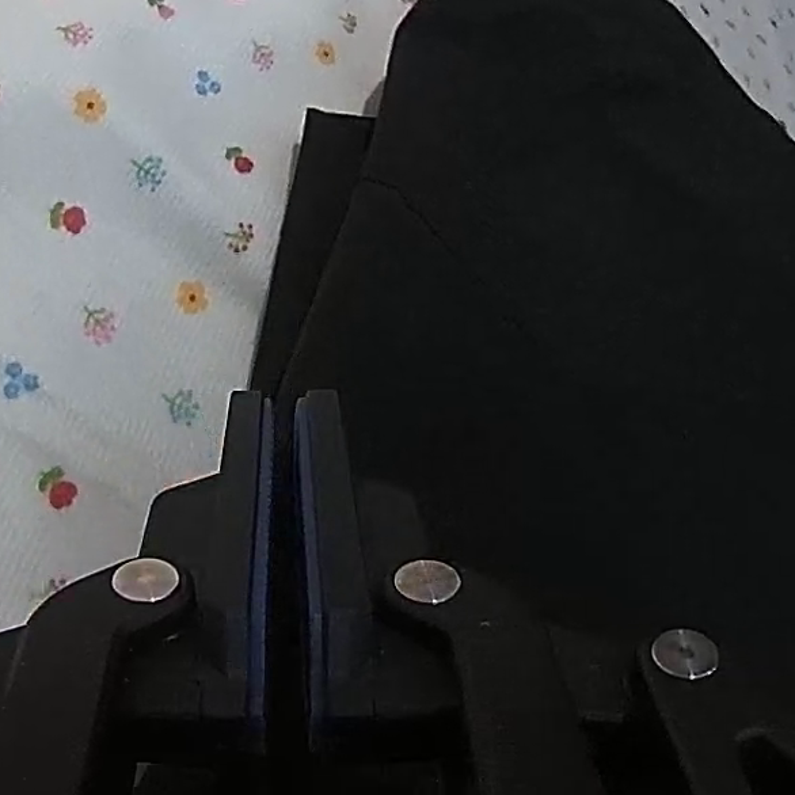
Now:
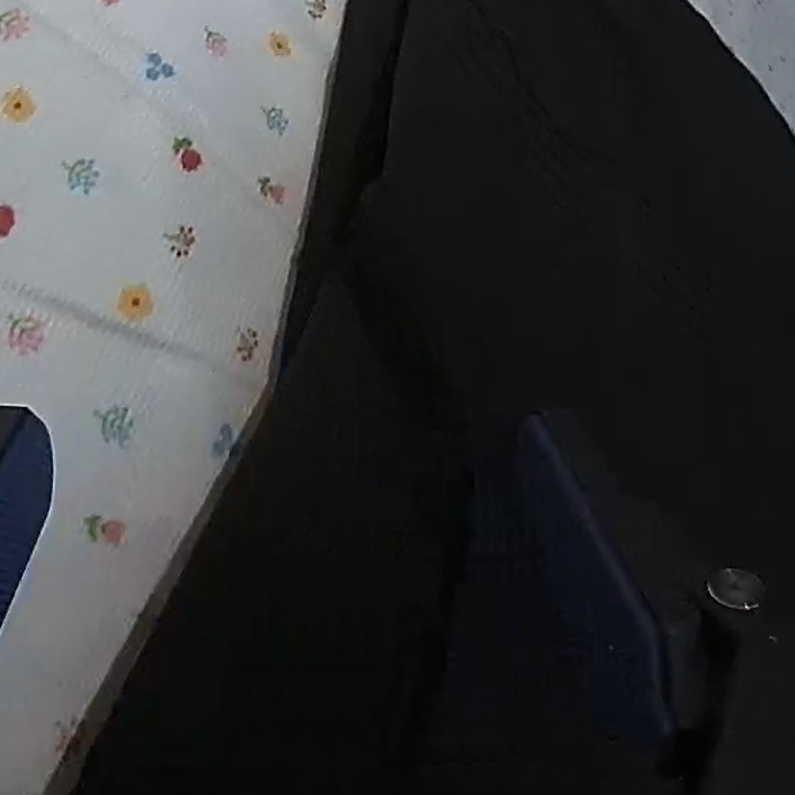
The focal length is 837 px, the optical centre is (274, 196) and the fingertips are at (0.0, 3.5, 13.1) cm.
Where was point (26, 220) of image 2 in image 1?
out of view
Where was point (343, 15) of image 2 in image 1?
[279, 236]
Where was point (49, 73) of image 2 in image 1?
out of view
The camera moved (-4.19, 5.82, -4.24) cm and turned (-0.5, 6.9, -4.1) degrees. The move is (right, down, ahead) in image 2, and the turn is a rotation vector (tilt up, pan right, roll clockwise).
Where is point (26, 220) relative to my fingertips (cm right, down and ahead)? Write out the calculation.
Same point in image 1: out of view, so can't triangulate
Depth by eye ≈ 15.4 cm
Right of the camera = (x − centre x) × depth / focal length = (26 − 274) × 15.4 / 837 = -4.6 cm
Down from the camera = (y − centre y) × depth / focal length = (220 − 196) × 15.4 / 837 = 0.4 cm
Offset = (right, down, depth) − fingertips = (-4.6, 0.4, 15.4) − (0.0, 3.5, 13.1) = (-4.6, -3.1, 2.3) cm
If I closed now, would that point be between the fingertips? no
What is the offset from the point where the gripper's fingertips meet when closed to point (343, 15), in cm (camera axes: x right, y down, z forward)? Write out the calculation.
Same point in image 1: (279, 236)
Lens distortion: small
Corrected for the turn = (279, 236) rotated by (0.5, -6.9, 4.1) degrees = (175, 226)
Parallax in y = 226 − 15 = 211 px
Pixels from centre = 226 − 196 = 30 px
Depth = (focal length × move down − pixels from centre × move ahead) / parallax = (837 × 5.82 − 30 × (-4.24)) / 211 = (4871.34 − (-127.2)) / 211 = 4998.54 / 211 = 23.7 cm
Right of the camera = (x − centre x) × depth / focal length = (343 − 274) × 23.7 / 837 = 2.0 cm
Down from the camera = (y − centre y) × depth / focal length = (15 − 196) × 23.7 / 837 = -5.1 cm
Offset = (right, down, depth) − fingertips = (2.0, -5.1, 23.7) − (0.0, 3.5, 13.1) = (2.0, -8.6, 10.6) cm
If I closed now, would that point be between the fingertips? no
